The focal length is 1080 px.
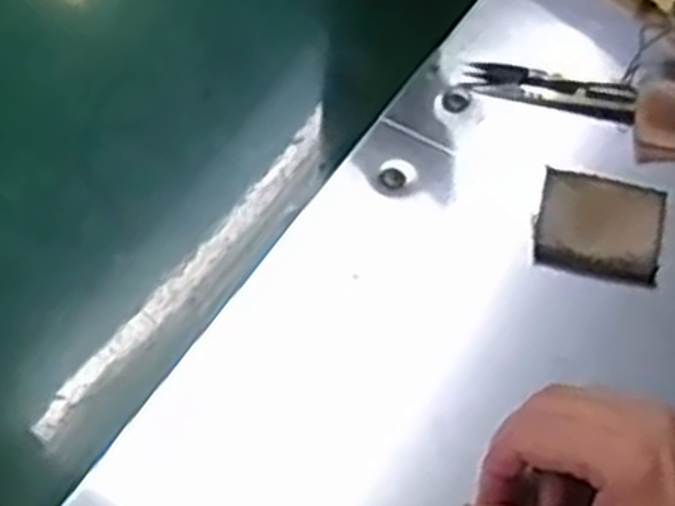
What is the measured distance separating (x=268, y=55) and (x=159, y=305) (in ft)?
0.605

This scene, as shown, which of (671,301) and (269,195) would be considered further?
(269,195)

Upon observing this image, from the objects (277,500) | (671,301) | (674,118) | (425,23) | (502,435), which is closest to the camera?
(502,435)

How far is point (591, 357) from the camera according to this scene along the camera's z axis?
536 mm

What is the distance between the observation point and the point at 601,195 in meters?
0.555

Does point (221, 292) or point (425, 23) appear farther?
point (425, 23)

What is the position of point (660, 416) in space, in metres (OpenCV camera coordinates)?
(0.129, 0.065, 0.437)

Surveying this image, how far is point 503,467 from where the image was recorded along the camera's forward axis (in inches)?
17.68

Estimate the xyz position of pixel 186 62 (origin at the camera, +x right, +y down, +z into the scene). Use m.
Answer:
(-0.093, -0.116, 0.663)

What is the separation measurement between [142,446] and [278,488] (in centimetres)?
19.1

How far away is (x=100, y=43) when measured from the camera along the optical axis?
2.224 feet

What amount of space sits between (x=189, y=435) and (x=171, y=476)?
73 millimetres

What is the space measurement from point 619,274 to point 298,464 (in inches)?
34.95

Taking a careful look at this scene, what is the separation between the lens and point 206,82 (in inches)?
25.35

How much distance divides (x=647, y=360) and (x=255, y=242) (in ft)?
0.699

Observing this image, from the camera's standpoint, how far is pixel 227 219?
59.1cm

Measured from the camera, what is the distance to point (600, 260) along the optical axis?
539 mm

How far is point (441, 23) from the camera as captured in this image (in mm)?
698

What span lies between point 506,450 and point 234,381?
36.13 inches

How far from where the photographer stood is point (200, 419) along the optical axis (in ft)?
4.556

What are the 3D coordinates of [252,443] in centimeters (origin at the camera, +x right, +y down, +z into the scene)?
(-10.9, 24.4, 138.3)

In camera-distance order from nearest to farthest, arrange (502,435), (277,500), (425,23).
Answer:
(502,435), (425,23), (277,500)
